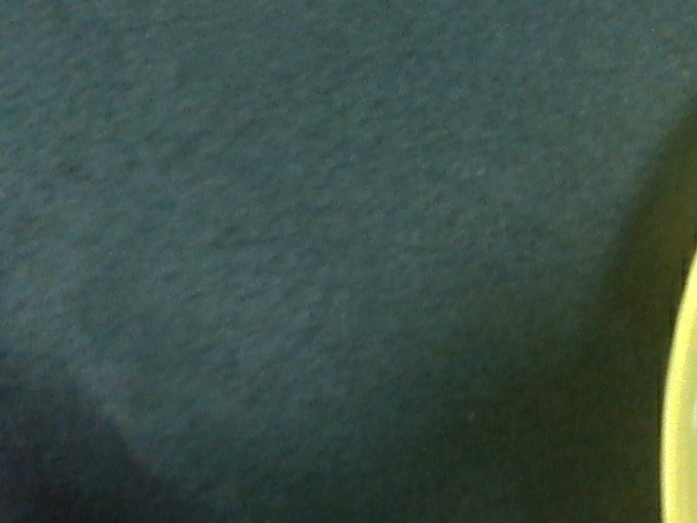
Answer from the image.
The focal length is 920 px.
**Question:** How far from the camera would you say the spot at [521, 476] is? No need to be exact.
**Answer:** 14 cm, roughly.

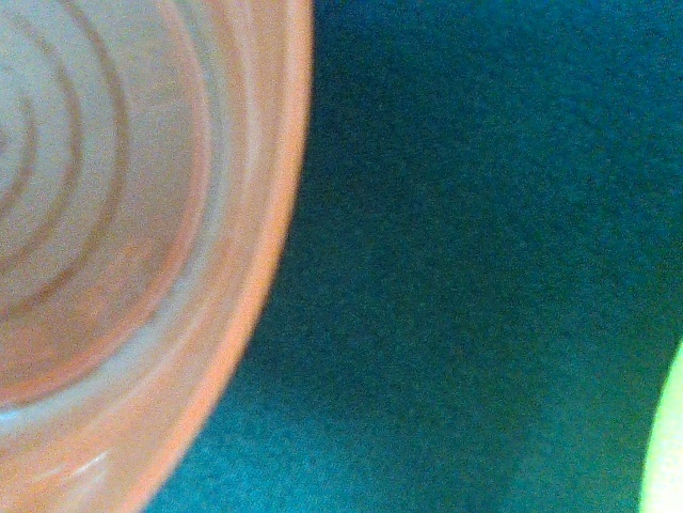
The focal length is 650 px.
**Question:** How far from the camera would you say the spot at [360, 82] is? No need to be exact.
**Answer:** 10 cm, roughly.

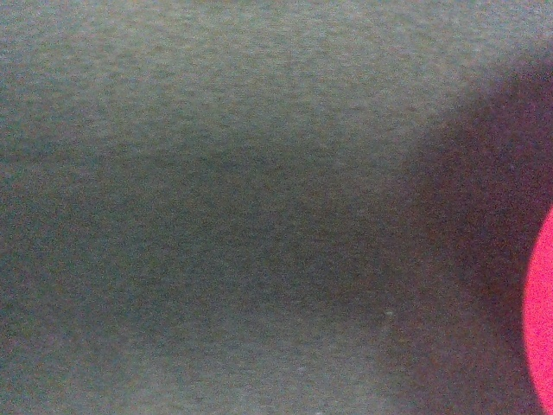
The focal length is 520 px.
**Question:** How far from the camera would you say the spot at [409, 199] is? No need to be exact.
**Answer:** 13 cm, roughly.

